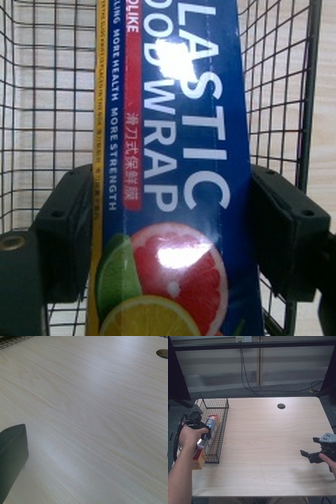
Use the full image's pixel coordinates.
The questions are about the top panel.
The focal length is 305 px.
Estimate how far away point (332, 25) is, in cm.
20.5
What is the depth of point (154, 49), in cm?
9.3
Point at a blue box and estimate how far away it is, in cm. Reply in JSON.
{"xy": [172, 174], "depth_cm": 8.5}
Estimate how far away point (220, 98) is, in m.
0.092
